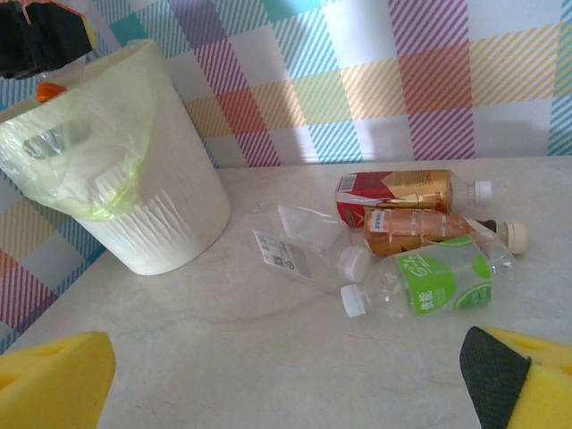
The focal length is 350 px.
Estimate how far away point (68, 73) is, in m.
0.398
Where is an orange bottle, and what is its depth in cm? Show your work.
Position in the image: (416, 234)
Edges: (365, 233), (526, 230)
Span in the image = sqrt((526 - 365)^2 + (233 - 230)^2) = 161 px
Physical span: about 16.3 cm
Depth = focal length * physical span / span in the image = 350 * 16.3 / 161 = 35.4 cm
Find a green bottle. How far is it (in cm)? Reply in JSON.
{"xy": [433, 283], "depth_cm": 32.4}
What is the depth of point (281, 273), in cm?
48.2
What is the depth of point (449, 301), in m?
0.331
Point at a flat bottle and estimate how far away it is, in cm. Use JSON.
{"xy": [300, 248], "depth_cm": 40.3}
